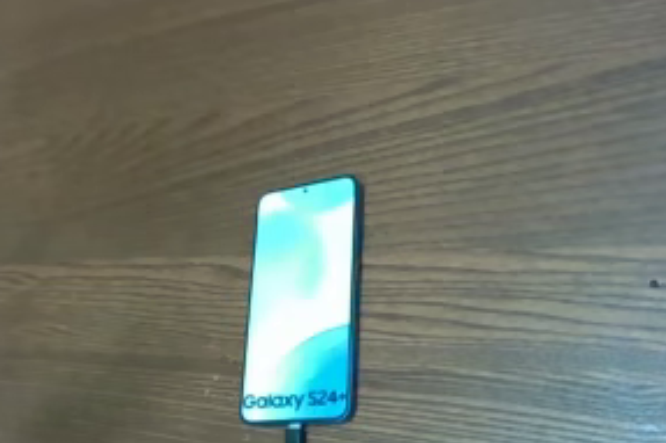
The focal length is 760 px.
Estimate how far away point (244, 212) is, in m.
0.529
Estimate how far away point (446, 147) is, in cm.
46.5
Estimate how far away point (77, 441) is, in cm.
53.8
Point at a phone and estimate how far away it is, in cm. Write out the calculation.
Pixel: (307, 223)
Edge pixels: (297, 422), (305, 186)
Span in the image = sqrt((305 - 297)**2 + (422 - 186)**2) = 236 px
Physical span ~ 15.6 cm
Distance = focal length * physical span / span in the image = 760 * 15.6 / 236 = 50.2 cm
